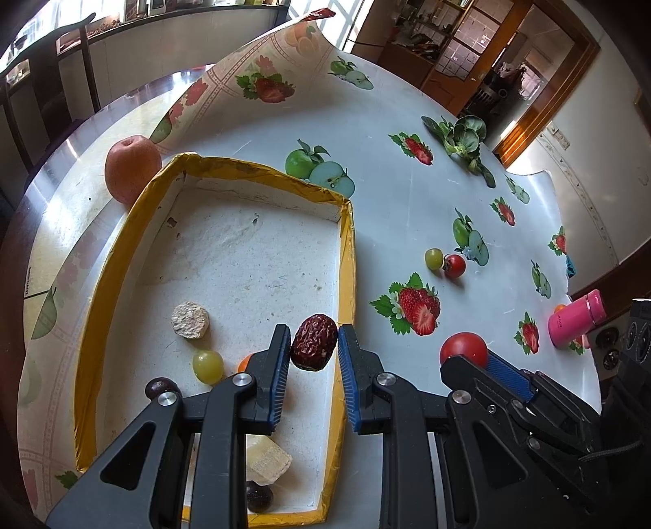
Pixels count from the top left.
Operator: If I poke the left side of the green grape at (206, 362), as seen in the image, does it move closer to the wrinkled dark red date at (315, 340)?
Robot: yes
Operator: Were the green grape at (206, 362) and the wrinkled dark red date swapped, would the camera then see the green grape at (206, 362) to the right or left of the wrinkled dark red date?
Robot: right
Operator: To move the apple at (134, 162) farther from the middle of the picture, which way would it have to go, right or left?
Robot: left
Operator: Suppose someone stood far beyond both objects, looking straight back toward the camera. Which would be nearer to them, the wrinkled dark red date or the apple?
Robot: the apple
